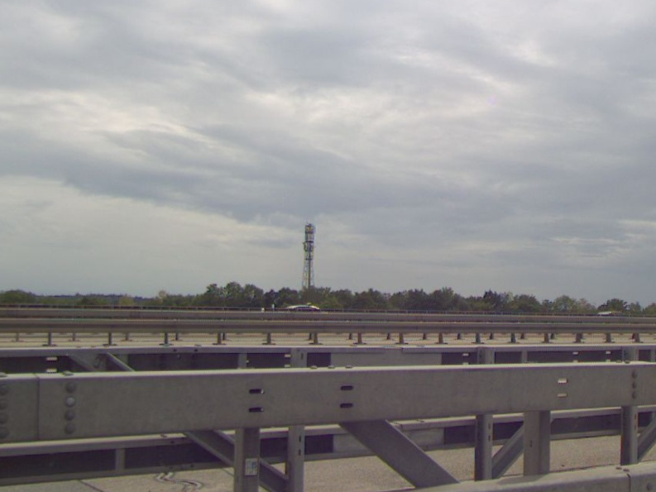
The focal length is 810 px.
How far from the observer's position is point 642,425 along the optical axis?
5993 mm

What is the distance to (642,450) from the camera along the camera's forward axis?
7728 mm

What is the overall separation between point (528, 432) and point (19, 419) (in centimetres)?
605

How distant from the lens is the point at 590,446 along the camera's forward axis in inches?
315

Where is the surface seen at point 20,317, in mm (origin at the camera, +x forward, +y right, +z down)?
(19359, -6848, 1603)

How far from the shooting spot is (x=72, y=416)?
9572 millimetres

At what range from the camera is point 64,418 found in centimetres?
931

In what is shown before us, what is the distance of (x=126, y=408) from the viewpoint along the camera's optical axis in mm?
10163

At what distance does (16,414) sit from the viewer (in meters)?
9.64

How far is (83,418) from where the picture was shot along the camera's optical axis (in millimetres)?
9415

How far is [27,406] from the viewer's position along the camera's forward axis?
10162 millimetres

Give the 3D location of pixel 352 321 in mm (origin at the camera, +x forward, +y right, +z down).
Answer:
(22651, 753, 2031)

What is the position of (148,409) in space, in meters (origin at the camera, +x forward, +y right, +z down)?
(9.97, -2.10, 1.89)
